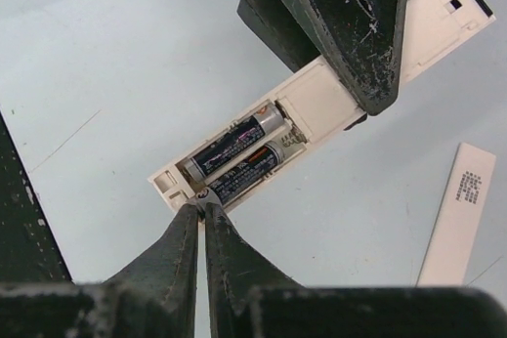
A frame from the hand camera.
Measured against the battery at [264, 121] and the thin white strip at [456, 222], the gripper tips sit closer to the battery.
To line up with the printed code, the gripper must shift right.
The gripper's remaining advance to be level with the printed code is 0.116m.
